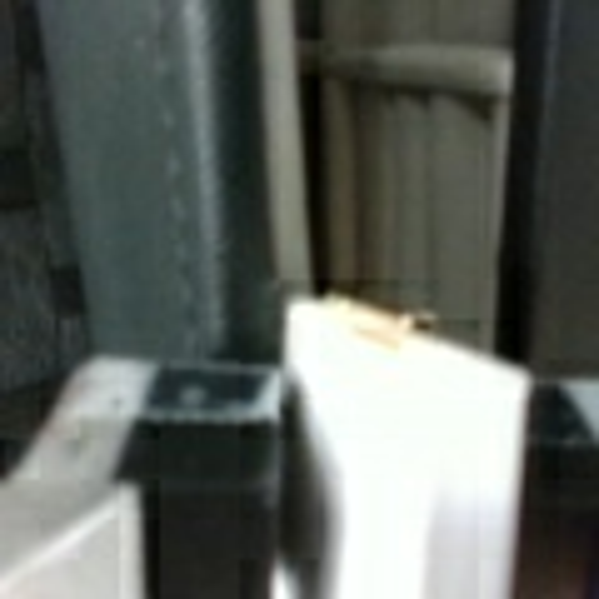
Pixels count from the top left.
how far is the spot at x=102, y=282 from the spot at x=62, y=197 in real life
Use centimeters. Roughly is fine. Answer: Around 19 centimeters, point to point.
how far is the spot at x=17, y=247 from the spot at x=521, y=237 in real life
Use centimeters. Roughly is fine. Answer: Around 33 centimeters, point to point.
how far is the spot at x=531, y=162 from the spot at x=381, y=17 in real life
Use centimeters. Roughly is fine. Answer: Around 7 centimeters, point to point.
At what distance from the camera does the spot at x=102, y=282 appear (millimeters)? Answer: Estimated at 184 millimeters.
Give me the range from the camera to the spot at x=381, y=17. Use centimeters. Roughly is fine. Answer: 12 centimeters from the camera.
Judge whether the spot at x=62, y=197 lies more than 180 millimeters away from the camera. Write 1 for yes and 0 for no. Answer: 1
